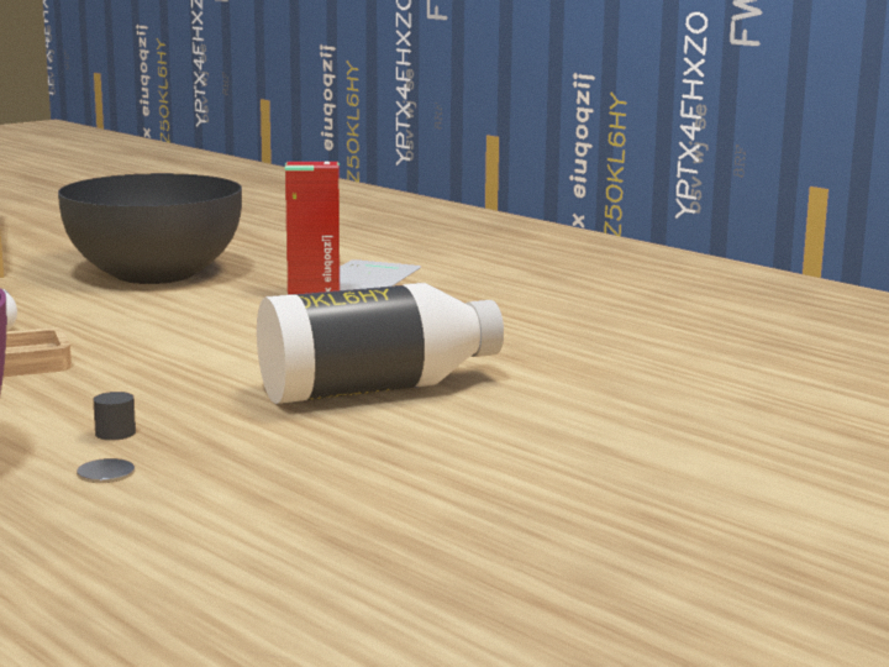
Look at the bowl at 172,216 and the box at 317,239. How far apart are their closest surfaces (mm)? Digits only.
50
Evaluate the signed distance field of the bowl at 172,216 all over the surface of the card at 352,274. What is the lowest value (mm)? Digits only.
62
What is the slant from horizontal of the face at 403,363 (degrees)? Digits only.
77
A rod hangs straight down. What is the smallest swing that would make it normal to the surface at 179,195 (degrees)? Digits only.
82
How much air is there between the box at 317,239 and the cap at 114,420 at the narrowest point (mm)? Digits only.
244
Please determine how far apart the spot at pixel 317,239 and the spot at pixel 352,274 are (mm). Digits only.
84
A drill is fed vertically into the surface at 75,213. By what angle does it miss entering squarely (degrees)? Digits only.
87
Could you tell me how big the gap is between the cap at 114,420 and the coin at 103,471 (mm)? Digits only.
28
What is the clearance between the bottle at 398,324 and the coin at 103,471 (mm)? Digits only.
94
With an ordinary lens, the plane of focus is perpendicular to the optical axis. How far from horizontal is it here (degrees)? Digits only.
74
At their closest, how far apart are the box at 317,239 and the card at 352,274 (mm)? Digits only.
9
